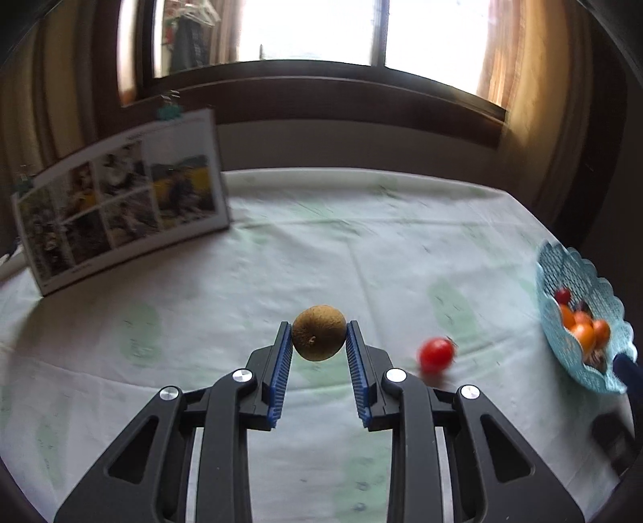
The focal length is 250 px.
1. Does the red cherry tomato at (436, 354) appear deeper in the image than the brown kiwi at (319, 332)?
Yes.
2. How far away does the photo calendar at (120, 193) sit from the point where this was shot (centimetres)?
19.0 centimetres.
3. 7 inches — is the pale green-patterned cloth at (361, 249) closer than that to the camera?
No.
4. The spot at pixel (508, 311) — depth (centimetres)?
19.6 centimetres.
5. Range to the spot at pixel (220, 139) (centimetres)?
52.7 centimetres.
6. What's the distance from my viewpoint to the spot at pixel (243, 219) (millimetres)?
280 millimetres.
